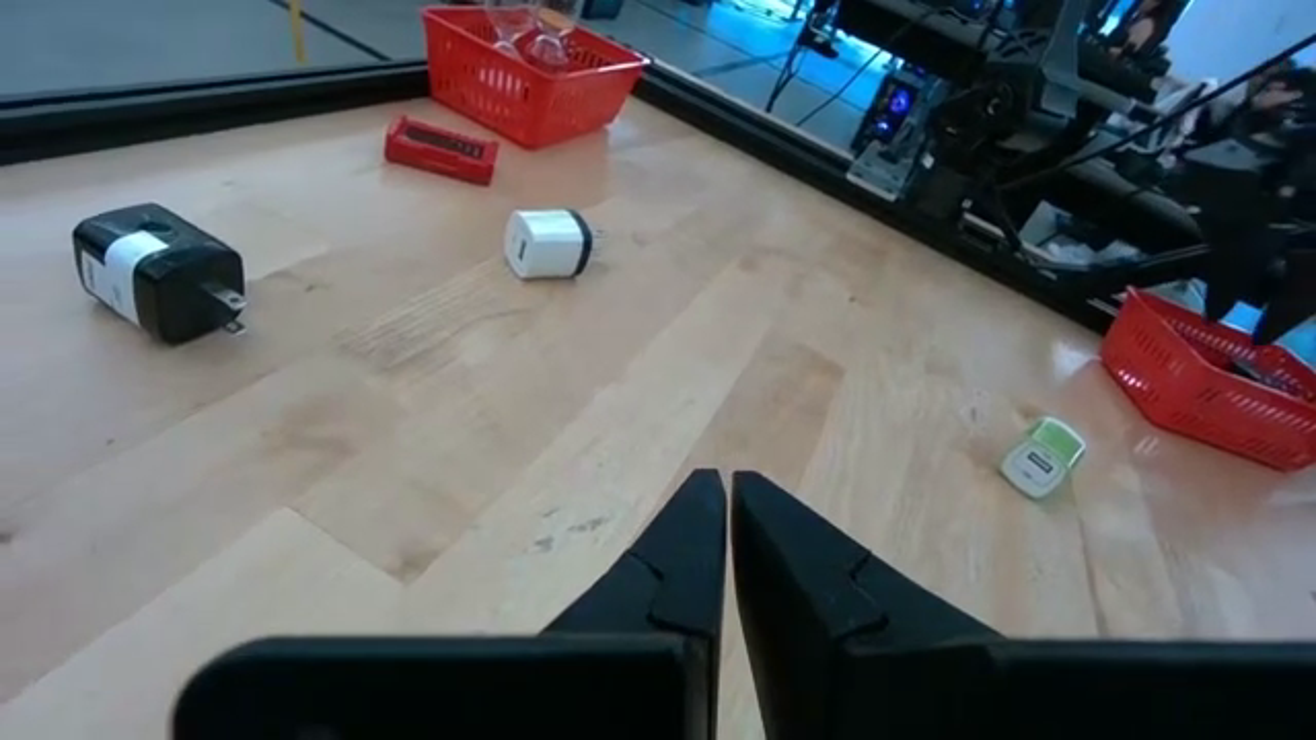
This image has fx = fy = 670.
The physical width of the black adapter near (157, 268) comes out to 38 mm.
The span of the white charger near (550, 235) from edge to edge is 44 mm.
